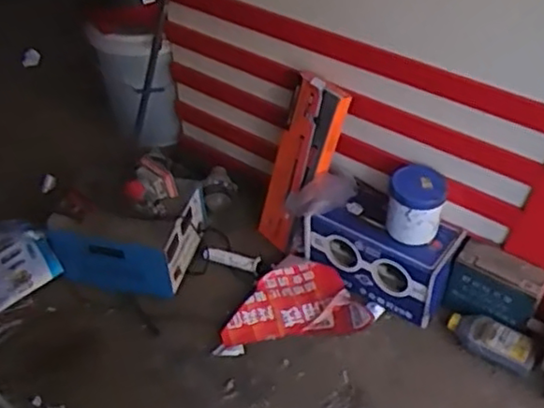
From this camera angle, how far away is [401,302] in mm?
1489

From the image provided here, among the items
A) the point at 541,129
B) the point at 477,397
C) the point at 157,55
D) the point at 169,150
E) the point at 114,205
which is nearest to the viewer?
the point at 541,129

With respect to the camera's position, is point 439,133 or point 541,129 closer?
point 541,129

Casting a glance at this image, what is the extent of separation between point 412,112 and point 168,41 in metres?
0.701

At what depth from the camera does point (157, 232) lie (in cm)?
148.8

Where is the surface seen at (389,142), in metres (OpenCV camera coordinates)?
(0.257, -0.135, 1.460)

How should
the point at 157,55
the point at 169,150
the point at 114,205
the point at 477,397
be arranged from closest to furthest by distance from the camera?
the point at 477,397 < the point at 114,205 < the point at 157,55 < the point at 169,150

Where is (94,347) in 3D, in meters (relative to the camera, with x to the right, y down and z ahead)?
(-0.377, 0.305, 1.426)

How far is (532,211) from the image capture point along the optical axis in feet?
4.371

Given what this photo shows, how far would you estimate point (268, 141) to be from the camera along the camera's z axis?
5.936 feet

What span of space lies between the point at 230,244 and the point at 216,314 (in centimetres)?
22.1

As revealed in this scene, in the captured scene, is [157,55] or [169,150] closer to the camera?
[157,55]

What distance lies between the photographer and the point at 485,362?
1.423 meters

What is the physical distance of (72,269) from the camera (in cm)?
154.3

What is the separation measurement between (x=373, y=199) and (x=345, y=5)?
557 mm

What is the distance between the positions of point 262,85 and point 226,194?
0.316 m

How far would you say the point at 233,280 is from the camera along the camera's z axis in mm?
1602

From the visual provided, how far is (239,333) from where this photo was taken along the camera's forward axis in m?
1.478

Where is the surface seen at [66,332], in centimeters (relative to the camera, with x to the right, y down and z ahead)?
(-44.5, 28.0, 146.4)

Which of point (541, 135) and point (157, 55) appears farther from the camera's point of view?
point (157, 55)

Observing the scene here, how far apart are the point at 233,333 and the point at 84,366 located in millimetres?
318

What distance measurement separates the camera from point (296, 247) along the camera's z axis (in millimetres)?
1608

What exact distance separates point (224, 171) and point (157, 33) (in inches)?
15.68
